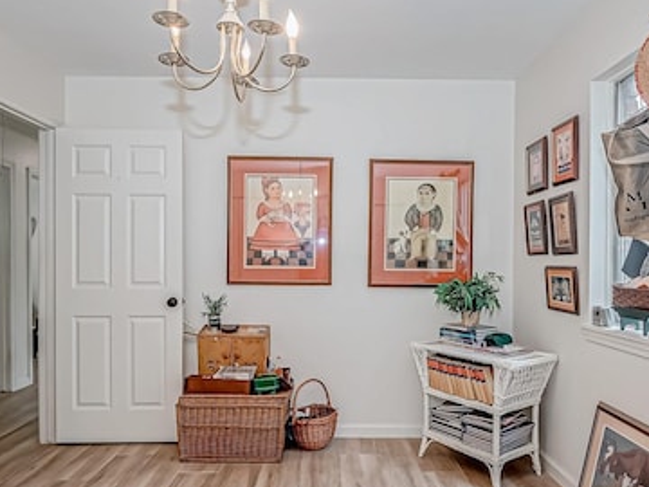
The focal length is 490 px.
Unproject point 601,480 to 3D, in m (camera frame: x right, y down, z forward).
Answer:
(1.17, 1.00, 2.08)

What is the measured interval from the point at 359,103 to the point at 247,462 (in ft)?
7.88

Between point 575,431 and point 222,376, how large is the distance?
1.97 m

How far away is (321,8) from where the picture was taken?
2.38 metres

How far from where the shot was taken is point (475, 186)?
3380 millimetres

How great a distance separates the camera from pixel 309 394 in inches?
134

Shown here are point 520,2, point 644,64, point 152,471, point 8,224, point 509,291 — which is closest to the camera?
point 644,64

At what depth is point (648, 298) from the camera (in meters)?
1.95

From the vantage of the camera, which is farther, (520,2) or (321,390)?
(321,390)

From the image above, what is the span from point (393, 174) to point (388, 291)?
2.64 ft

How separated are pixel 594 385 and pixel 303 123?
7.60 ft

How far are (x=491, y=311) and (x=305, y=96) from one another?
1911 millimetres

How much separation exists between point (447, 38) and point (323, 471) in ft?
8.29

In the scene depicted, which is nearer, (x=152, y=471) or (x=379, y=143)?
(x=152, y=471)

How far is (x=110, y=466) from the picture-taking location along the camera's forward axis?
2898 millimetres

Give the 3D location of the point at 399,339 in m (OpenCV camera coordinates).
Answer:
(0.52, 0.66, 3.39)

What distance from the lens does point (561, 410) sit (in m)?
2.64

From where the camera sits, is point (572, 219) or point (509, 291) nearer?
point (572, 219)

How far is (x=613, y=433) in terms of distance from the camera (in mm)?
2075

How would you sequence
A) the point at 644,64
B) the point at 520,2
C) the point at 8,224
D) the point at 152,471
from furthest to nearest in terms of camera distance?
the point at 8,224 > the point at 152,471 > the point at 520,2 > the point at 644,64

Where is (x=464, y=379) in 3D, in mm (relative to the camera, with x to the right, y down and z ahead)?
(766, 741, 2689)

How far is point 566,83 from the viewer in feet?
8.57

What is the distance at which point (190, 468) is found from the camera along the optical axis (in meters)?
2.87
